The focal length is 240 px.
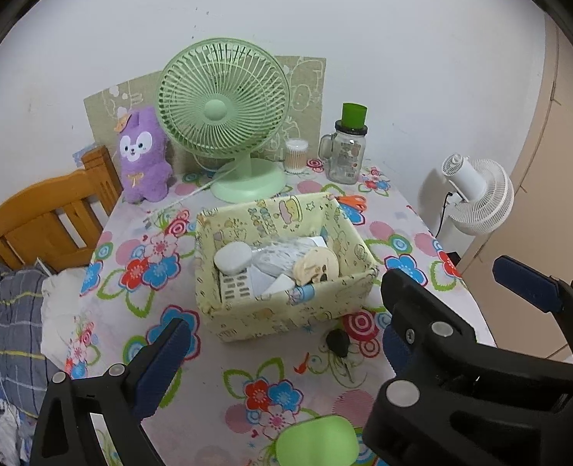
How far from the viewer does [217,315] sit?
0.683 ft

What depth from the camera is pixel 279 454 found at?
17.3 cm

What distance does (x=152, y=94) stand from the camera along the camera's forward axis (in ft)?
1.382

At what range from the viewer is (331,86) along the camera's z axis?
0.511 m

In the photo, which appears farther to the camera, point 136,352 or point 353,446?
point 136,352

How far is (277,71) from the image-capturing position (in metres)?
0.291

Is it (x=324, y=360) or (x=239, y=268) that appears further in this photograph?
(x=239, y=268)

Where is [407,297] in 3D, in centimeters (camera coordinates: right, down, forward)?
(4.8, 2.4, 8.2)

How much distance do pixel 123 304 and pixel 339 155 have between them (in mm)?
515

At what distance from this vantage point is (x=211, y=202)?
0.491m

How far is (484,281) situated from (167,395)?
1.571m

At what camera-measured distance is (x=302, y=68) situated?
468mm

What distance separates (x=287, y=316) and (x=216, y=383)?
4.94 inches

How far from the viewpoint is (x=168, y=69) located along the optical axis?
0.861 feet

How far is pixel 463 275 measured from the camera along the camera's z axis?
1.201 metres

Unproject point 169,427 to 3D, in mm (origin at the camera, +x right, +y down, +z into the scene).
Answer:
(-144, 232, 188)

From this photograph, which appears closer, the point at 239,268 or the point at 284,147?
the point at 239,268

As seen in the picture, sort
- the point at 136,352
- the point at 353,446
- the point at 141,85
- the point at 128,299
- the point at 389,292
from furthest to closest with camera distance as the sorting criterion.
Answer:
the point at 141,85 > the point at 128,299 > the point at 136,352 > the point at 353,446 > the point at 389,292

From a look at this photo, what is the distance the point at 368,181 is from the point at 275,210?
33.2 cm

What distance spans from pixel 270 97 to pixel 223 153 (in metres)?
0.134

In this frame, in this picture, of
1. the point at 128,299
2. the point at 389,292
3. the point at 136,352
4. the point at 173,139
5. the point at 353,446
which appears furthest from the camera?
the point at 173,139

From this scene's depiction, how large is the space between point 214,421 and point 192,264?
247 millimetres

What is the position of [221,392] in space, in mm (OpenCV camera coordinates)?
(-79, 190, 231)
